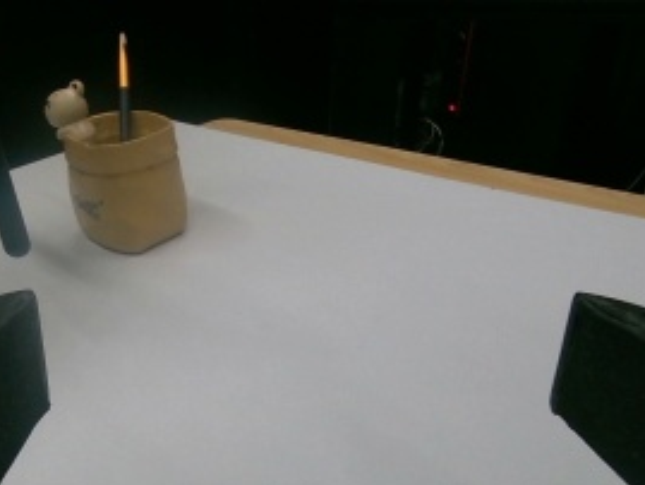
(1) Teleop here, how wide is the cup near 125,183 so I can set the jaws?
Solution: Around 7.6 centimetres.
(2) Range to the cup near 125,183?
Solution: Around 32.6 centimetres.
